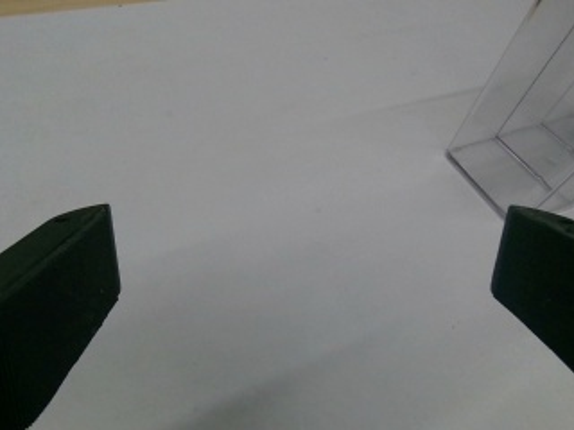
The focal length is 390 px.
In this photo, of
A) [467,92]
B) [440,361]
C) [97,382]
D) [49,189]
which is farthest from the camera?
[467,92]

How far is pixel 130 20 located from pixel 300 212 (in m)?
0.20

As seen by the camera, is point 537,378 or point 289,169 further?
point 289,169

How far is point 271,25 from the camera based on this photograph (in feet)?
0.98

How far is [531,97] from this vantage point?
0.18 meters

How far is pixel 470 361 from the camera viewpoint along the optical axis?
0.527 ft

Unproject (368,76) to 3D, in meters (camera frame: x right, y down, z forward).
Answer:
(0.057, -0.097, 0.273)

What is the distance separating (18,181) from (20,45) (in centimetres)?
12.0

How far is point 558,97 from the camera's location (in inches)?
6.66

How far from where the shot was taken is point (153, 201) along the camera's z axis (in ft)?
0.61

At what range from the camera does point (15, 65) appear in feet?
0.76

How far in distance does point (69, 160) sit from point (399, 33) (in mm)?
264

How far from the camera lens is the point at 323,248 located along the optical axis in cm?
18.4

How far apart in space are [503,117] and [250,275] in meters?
0.15

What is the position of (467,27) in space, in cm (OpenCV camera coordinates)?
(15.5, -16.1, 33.5)

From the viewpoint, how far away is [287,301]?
16.5 centimetres

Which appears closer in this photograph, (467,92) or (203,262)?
(203,262)
